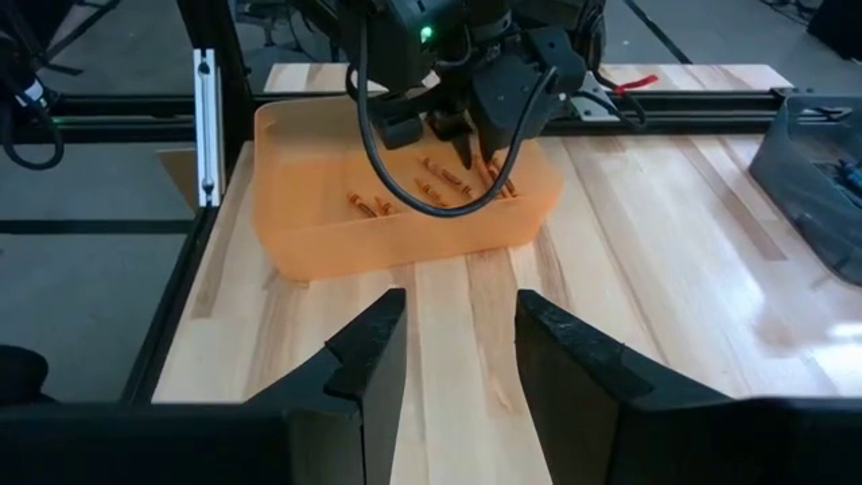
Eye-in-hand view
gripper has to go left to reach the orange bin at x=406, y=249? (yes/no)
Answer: yes
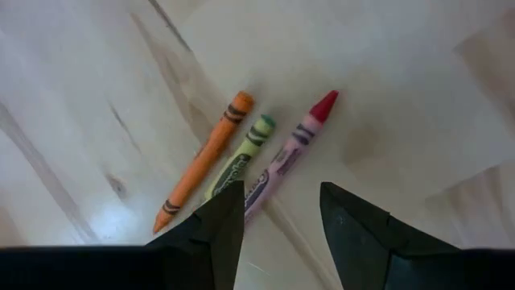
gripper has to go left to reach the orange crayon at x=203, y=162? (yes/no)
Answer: yes
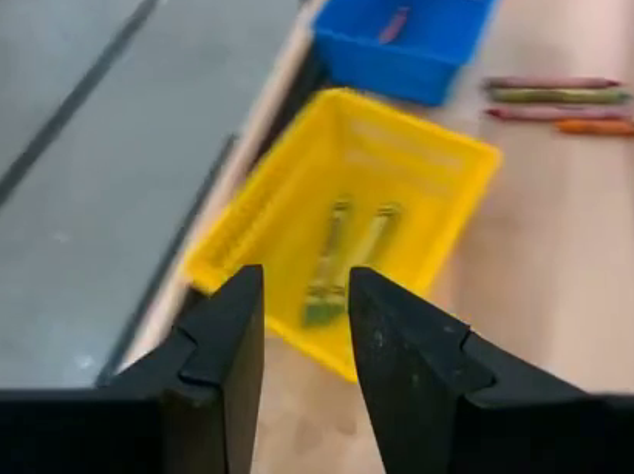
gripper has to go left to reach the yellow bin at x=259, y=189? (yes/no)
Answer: yes
